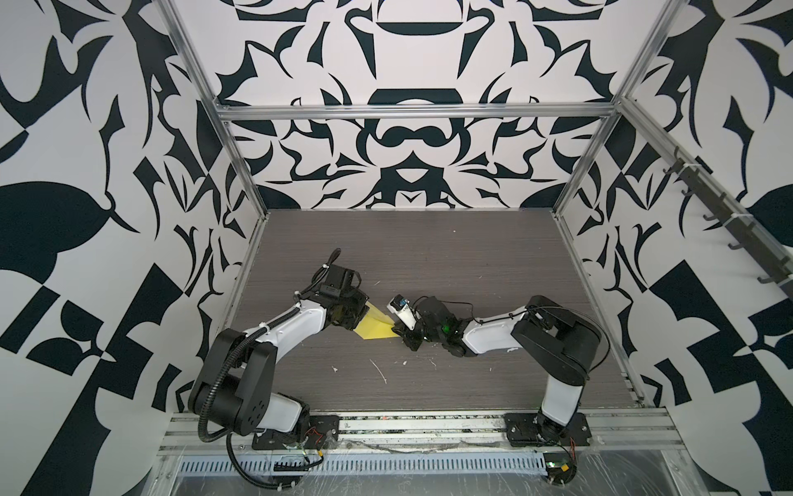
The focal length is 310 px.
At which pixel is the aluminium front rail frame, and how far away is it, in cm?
(649, 431), 77.6 cm
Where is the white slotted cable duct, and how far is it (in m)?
(492, 463), 0.717 m
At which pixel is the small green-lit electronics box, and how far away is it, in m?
(558, 465), 0.722 m
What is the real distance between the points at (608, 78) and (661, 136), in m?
0.237
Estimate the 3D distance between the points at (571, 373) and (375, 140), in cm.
86.8
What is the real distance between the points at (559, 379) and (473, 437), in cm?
34.7
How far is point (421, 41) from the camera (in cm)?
82.9
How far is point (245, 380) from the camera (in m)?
0.439
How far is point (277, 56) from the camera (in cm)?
84.9
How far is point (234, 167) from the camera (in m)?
1.091
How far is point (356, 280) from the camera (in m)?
0.765
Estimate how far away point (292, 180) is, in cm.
117.9
